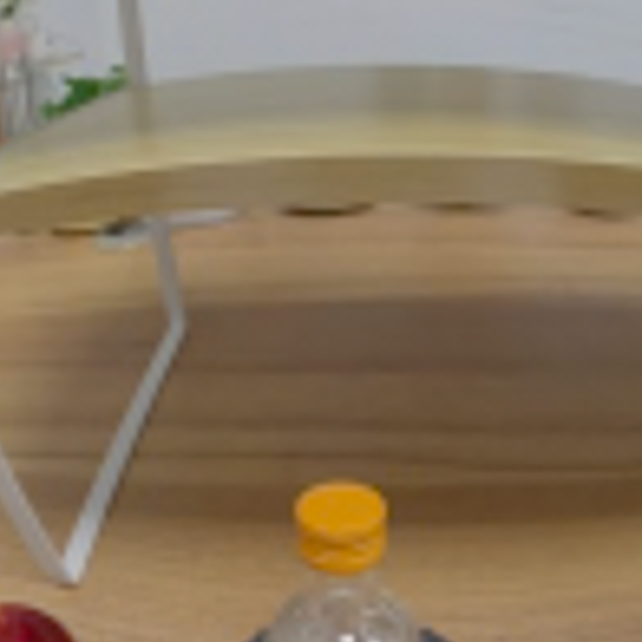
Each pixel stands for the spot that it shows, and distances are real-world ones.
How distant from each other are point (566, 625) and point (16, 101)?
0.62 meters

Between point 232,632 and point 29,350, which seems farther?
point 29,350

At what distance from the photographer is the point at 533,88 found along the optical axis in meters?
0.21

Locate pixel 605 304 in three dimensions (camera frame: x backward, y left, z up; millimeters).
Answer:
(-369, -200, 14)

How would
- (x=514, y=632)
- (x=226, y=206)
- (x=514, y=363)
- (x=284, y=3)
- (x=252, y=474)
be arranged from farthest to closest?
(x=284, y=3) → (x=514, y=363) → (x=252, y=474) → (x=514, y=632) → (x=226, y=206)

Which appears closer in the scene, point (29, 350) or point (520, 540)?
point (520, 540)

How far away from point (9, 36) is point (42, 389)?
1.18m

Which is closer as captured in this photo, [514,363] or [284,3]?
[514,363]

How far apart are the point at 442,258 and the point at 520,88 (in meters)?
0.24

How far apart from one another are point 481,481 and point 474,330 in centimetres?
13.0

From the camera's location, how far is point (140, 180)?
113mm

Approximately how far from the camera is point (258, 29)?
1.70m

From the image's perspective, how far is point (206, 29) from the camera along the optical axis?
5.579ft

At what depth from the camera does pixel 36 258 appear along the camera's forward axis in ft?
1.65

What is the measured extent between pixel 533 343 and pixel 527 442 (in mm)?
90

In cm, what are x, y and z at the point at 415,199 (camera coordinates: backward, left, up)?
(-11.2, -1.9, 2.4)

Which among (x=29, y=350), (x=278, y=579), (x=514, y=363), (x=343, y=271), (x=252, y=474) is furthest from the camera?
(x=343, y=271)

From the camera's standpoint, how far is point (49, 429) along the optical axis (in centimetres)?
28.4

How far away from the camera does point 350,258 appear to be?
0.45 meters

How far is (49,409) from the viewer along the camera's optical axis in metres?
0.30

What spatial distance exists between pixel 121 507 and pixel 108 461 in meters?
0.03

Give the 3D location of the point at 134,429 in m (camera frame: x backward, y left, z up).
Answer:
(-0.277, 0.095, -0.054)

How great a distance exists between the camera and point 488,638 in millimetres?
172
